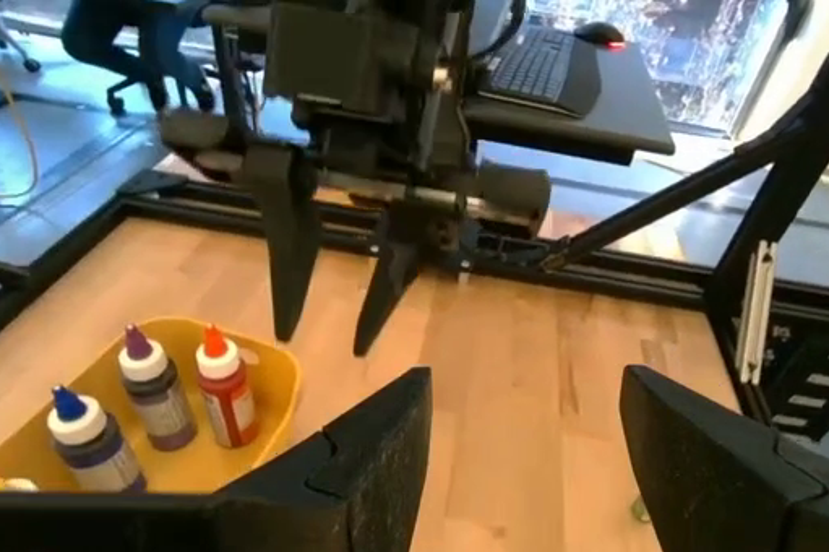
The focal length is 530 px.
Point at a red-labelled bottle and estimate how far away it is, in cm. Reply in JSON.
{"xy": [219, 362], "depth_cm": 36.8}
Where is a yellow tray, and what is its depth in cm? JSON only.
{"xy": [193, 470], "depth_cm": 40.3}
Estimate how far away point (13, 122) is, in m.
2.492
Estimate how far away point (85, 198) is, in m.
2.124
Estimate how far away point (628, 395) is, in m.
0.101
